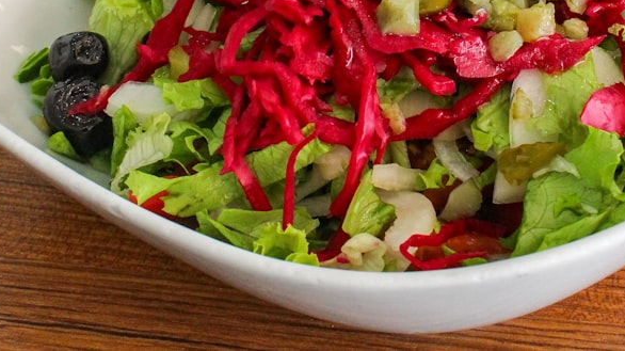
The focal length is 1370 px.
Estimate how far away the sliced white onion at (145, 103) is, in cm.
40.7
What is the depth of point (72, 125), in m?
0.41
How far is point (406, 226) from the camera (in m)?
0.38
